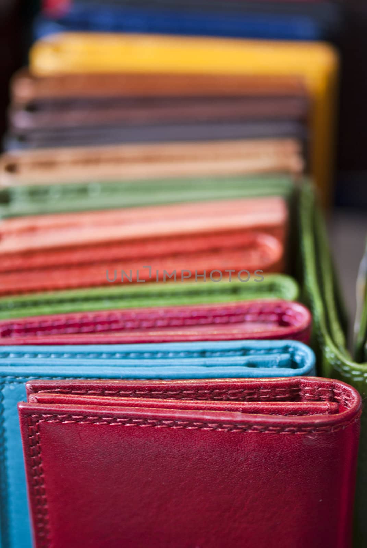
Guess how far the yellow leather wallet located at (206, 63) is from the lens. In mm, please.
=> 353
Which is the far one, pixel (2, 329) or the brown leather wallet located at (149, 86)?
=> brown leather wallet located at (149, 86)
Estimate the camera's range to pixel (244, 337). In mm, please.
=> 234
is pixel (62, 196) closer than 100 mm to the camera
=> no
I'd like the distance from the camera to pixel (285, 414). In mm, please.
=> 220
